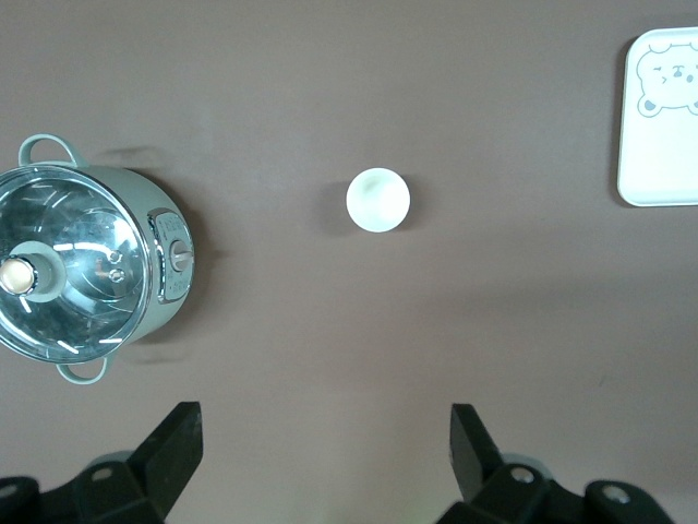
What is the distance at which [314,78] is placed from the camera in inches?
22.63

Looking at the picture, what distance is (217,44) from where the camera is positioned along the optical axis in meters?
0.576

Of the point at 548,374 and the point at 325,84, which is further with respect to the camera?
the point at 548,374

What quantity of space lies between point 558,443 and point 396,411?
251 millimetres

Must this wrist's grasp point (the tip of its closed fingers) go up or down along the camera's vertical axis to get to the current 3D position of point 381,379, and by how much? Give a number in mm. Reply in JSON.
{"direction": "down", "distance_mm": 108}

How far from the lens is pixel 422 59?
0.562m

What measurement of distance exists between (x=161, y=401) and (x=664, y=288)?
0.769m

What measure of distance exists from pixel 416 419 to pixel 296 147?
17.33 inches

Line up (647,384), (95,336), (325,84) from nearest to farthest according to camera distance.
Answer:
(95,336)
(325,84)
(647,384)

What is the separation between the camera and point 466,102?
568 millimetres

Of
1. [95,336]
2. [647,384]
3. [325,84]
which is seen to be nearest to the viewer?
[95,336]

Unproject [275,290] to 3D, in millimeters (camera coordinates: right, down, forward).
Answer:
(-114, 36, 627)

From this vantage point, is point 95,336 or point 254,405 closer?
point 95,336

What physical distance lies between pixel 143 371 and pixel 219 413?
0.448 feet

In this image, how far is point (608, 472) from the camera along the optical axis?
2.093 ft

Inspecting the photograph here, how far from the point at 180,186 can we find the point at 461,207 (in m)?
0.404

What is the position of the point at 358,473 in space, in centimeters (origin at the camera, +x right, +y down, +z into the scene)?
(0.9, 32.6, 66.6)

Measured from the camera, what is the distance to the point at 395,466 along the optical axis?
66.0 centimetres

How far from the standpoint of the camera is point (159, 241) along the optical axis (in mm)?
512

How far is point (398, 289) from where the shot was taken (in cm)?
61.5

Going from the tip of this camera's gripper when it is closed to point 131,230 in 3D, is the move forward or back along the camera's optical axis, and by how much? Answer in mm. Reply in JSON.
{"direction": "forward", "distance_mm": 341}

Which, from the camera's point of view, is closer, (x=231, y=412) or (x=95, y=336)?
(x=95, y=336)

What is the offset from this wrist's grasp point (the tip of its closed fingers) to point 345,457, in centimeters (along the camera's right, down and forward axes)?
(-0.1, 23.8, 49.9)

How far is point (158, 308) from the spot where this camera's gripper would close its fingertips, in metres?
0.443

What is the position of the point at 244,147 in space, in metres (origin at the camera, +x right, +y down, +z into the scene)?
(-0.152, -0.168, 0.596)

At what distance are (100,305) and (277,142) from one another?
1.023 ft

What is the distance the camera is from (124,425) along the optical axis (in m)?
0.678
